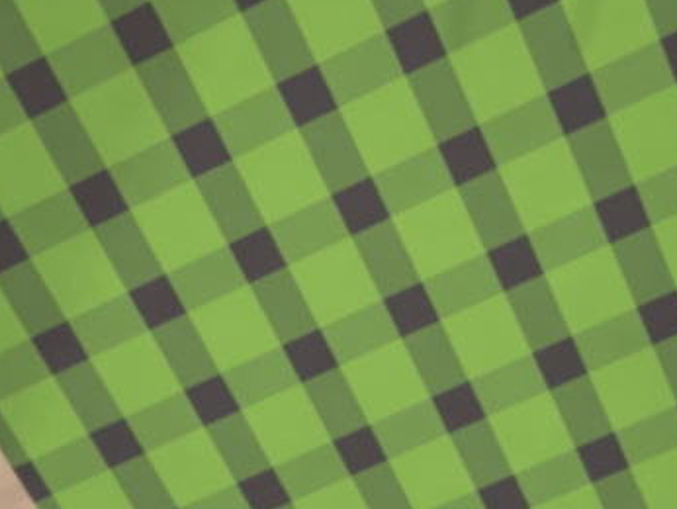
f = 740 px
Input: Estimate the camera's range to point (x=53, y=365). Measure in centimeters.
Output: 28.3
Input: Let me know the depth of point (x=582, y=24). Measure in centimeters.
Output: 23.7
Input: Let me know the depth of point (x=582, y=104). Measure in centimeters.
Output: 24.0
